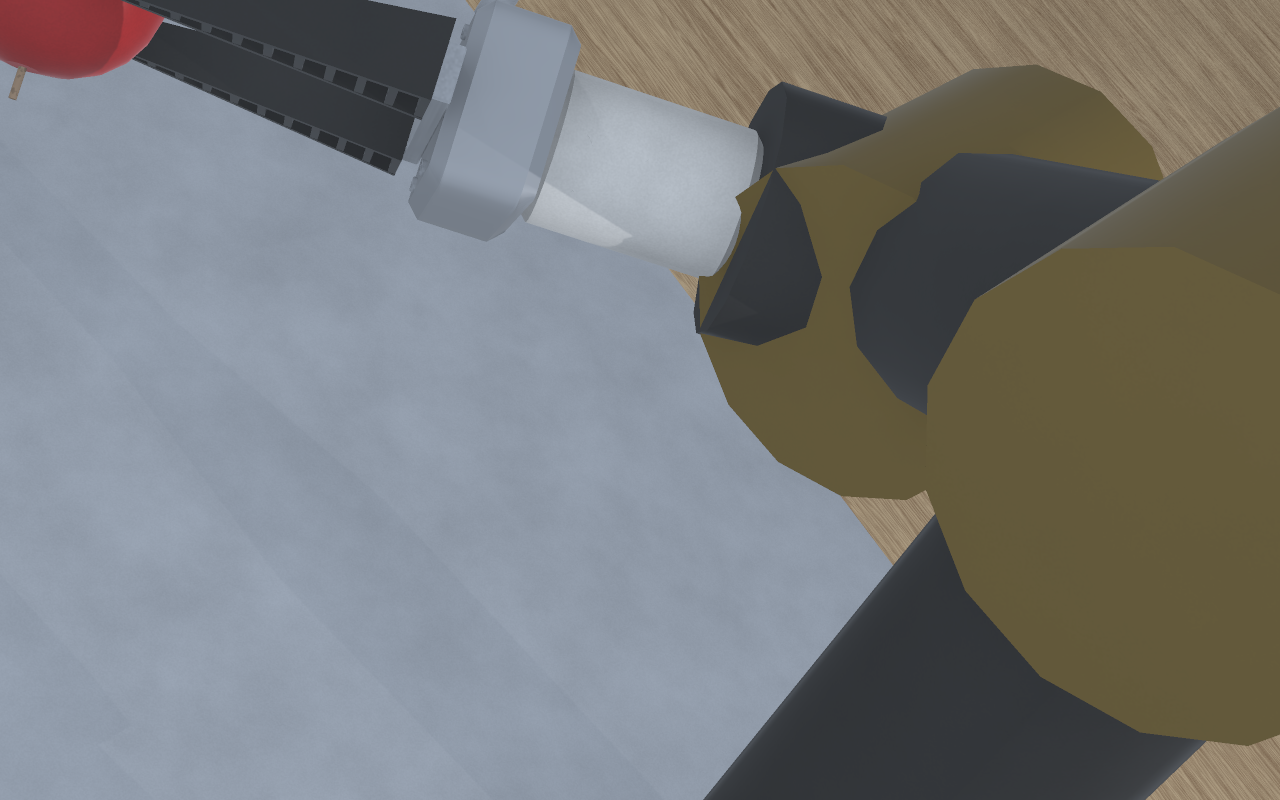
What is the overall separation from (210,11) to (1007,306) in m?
0.292

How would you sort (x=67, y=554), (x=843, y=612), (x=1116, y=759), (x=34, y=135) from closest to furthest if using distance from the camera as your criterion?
(x=1116, y=759) < (x=67, y=554) < (x=34, y=135) < (x=843, y=612)

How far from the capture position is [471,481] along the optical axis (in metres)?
1.055

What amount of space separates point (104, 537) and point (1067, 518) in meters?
0.541

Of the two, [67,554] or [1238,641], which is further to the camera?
[67,554]

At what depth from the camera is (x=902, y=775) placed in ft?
1.884

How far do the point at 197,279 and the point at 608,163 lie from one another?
1.215ft

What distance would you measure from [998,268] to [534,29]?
18.1 cm

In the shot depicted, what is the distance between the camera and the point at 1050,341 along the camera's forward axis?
48.2 centimetres

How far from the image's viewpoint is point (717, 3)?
2.803m

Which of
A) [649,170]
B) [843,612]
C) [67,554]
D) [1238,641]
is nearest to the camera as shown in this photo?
[1238,641]

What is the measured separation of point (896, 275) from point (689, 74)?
2.047 meters

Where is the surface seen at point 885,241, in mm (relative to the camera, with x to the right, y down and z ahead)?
(72, -46, 693)

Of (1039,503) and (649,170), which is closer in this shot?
(1039,503)

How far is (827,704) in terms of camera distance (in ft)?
1.957

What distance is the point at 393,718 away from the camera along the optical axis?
959 mm

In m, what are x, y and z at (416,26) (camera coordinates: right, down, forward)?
(-0.064, -0.106, 0.676)

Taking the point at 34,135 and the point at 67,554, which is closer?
the point at 67,554

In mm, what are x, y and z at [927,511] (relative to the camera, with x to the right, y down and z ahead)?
(297, 115, 2451)

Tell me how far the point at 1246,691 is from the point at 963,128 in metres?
0.293

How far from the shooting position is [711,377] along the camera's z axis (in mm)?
1171

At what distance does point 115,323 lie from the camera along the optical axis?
39.76 inches

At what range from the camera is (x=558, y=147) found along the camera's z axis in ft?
2.376
